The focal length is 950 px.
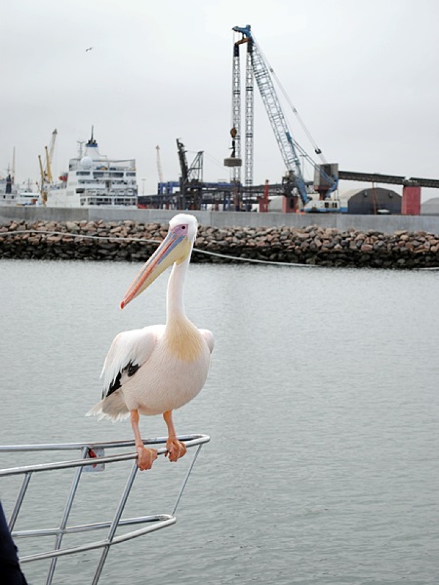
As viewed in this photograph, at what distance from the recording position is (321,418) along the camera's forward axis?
38.2ft

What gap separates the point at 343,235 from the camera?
45.1m

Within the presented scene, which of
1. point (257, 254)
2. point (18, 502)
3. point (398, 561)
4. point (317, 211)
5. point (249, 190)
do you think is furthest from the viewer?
point (249, 190)

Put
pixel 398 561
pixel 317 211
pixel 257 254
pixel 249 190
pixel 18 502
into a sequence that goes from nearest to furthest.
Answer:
pixel 18 502 < pixel 398 561 < pixel 257 254 < pixel 317 211 < pixel 249 190

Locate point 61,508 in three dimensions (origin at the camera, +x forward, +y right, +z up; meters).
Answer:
(7.68, -1.28, -1.74)

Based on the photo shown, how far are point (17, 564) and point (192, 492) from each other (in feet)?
22.1

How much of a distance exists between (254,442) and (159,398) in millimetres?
6926

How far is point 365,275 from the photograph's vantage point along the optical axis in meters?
39.7

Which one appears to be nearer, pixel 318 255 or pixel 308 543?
pixel 308 543

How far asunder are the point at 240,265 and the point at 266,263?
89.3 inches

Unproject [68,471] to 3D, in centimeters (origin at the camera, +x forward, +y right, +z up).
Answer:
(880, -140, -166)

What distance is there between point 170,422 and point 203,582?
3030mm

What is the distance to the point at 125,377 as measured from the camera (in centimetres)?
379

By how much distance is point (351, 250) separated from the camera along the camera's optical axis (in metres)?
44.2

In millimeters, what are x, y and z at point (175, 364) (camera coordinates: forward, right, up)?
(3643, -167, -276)

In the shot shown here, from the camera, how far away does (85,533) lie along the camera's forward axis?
24.0 feet

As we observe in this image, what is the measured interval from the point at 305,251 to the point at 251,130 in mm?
30612

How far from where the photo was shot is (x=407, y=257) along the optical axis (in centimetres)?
4491

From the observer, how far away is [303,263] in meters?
44.1

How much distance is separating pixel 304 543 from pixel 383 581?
0.81 m

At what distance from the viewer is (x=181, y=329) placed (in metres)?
3.70

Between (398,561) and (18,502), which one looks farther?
(398,561)

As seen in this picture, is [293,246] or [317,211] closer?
[293,246]
